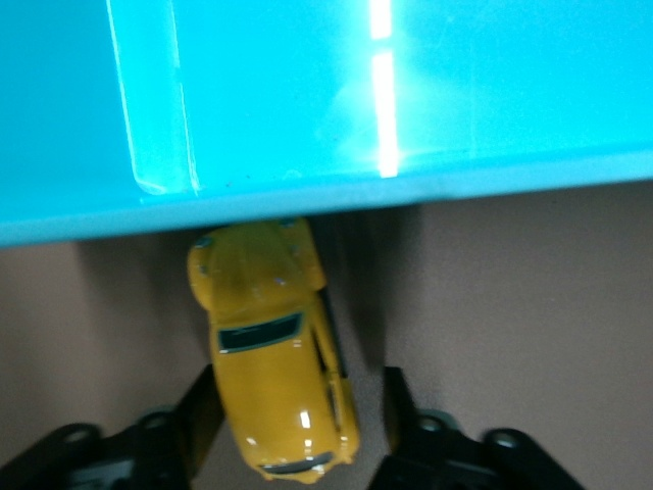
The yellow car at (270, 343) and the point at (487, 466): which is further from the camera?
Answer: yellow car at (270, 343)
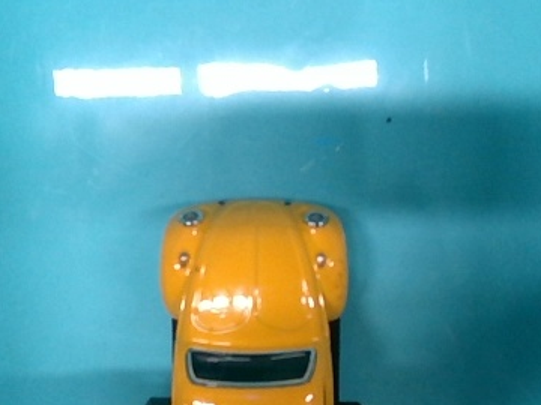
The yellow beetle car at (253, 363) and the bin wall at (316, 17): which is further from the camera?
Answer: bin wall
